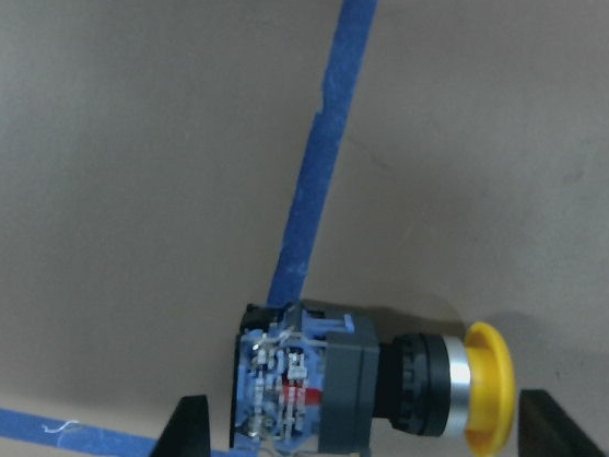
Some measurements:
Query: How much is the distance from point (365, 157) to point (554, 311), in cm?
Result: About 8.4 cm, straight-line.
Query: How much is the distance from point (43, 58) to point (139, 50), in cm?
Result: About 2.8 cm, straight-line.
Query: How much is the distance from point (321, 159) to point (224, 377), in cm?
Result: About 7.9 cm, straight-line.
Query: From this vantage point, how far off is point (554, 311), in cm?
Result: The camera is 17.1 cm from point (554, 311).
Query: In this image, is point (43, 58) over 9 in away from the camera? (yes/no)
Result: No.
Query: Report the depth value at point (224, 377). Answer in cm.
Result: It's roughly 16.9 cm from the lens.
